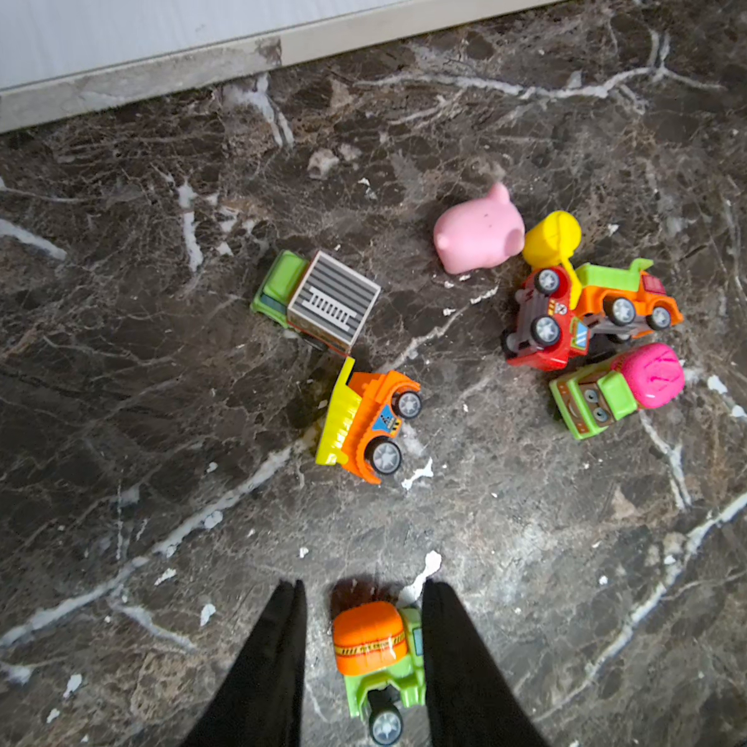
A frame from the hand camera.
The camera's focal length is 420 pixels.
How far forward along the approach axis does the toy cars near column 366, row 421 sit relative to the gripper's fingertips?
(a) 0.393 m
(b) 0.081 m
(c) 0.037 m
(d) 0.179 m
b
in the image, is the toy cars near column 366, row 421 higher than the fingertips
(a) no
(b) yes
b
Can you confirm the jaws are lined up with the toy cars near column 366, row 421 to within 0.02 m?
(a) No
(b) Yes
b
